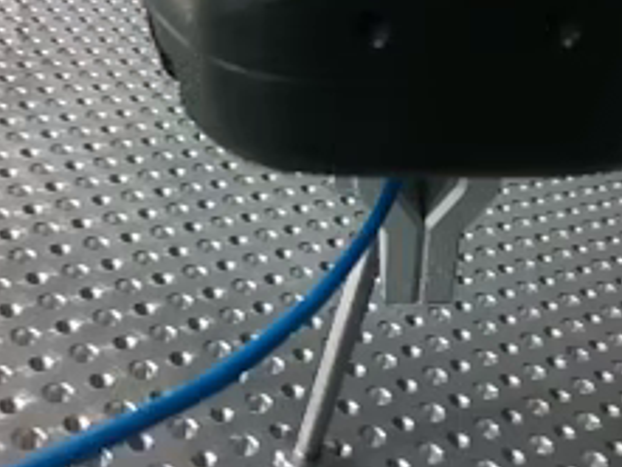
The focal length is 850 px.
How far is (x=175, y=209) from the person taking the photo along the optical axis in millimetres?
377

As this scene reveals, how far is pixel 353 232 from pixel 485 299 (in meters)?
0.07

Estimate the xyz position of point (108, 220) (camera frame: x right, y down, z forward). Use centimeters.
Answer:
(-8.4, -0.5, 35.9)

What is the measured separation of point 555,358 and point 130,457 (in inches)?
7.05

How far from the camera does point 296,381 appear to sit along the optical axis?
0.986ft

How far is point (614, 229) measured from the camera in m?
0.45

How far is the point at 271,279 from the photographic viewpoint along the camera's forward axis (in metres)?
0.35

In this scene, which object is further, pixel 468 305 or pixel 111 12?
pixel 111 12

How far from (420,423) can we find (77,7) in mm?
364

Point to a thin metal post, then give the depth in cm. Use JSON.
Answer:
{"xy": [330, 367], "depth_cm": 24.4}

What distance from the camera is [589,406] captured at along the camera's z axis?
325 mm

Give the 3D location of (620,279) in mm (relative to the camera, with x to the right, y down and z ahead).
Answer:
(152, 23, 413)

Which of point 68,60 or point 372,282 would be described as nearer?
point 372,282

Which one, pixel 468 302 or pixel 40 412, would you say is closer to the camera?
pixel 40 412

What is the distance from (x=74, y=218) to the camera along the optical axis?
0.35 metres

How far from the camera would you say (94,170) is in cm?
38.6

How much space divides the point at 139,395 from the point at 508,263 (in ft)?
0.64

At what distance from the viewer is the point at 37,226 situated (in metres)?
0.34

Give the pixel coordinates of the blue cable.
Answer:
(173, 403)
